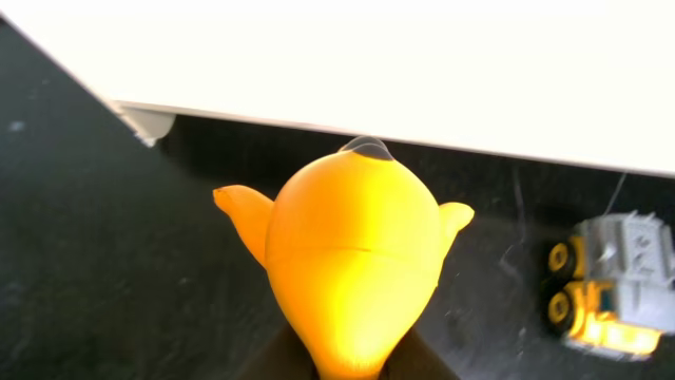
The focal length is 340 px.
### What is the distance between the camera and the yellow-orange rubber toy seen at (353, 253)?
Roughly 7.0 cm from the viewpoint.

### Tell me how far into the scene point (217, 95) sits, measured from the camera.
It's roughly 27.6 cm from the lens.

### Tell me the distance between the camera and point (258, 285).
Roughly 31.2 cm.

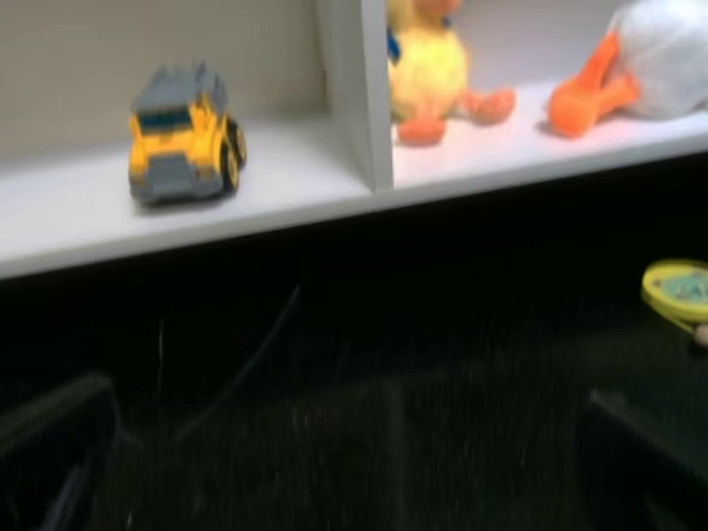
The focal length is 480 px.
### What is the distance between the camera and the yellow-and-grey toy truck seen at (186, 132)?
Roughly 27.4 cm from the viewpoint.

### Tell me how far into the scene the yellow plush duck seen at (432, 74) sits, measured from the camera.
It's roughly 33.8 cm from the lens.

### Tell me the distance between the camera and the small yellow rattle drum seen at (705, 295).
Roughly 31.2 cm.

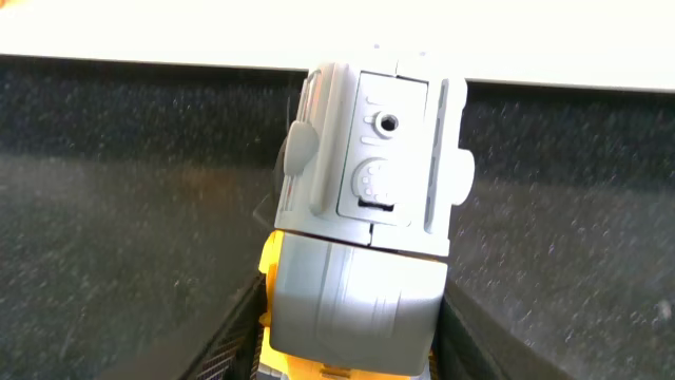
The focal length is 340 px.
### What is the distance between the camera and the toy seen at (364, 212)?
Roughly 8.3 cm from the viewpoint.

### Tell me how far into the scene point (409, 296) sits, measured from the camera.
It's roughly 8.1 cm from the lens.

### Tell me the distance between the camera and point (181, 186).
Roughly 25.5 cm.

